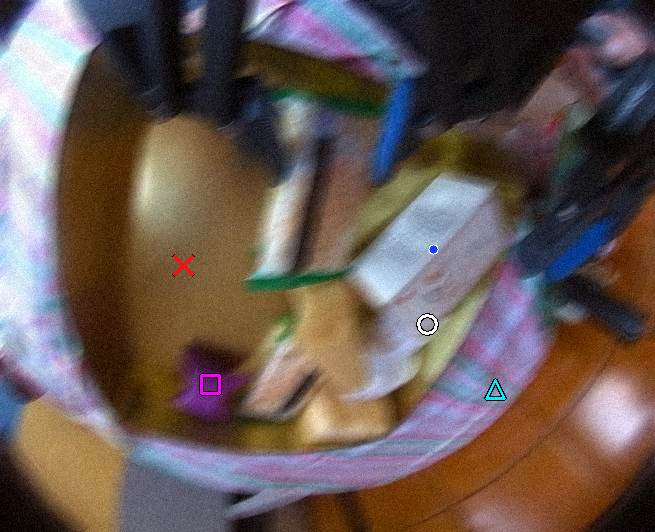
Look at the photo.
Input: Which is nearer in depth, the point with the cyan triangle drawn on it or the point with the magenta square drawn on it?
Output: The point with the magenta square drawn on it.
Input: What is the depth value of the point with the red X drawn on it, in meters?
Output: About 0.139 meters.
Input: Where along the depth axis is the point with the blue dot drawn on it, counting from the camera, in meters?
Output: About 0.117 meters.
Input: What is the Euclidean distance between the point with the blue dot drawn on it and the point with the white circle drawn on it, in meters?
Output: About 0.048 meters.
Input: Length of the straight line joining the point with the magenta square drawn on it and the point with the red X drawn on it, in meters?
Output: About 0.092 meters.
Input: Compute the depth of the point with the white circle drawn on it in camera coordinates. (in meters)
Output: About 0.135 meters.
